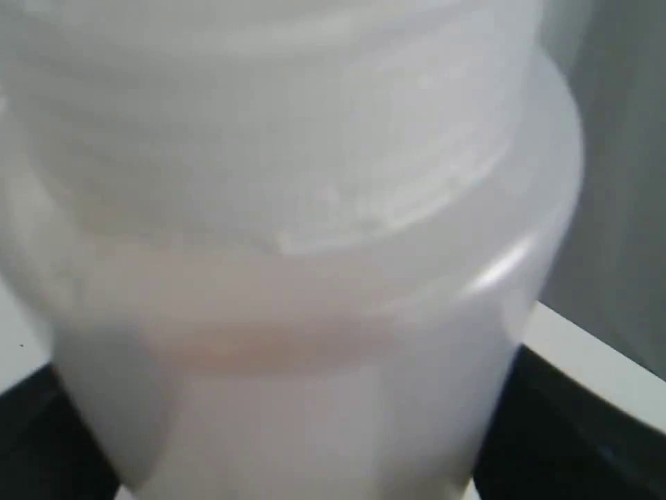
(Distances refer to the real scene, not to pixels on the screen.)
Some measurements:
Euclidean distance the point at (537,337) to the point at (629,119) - 54.3 cm
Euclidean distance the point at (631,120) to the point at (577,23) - 16.0 cm
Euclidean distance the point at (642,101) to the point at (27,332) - 82.1 cm
